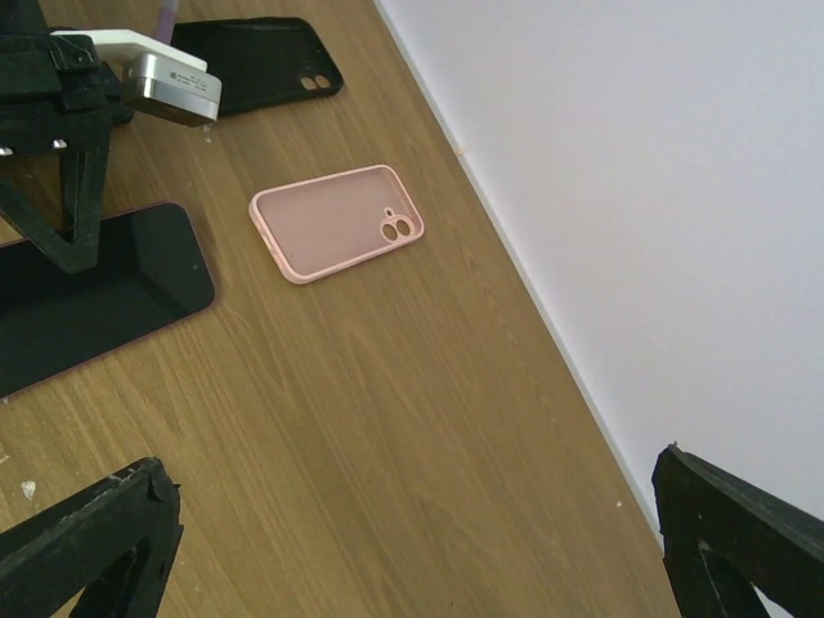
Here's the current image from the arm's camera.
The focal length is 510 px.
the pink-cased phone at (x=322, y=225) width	3.1 in
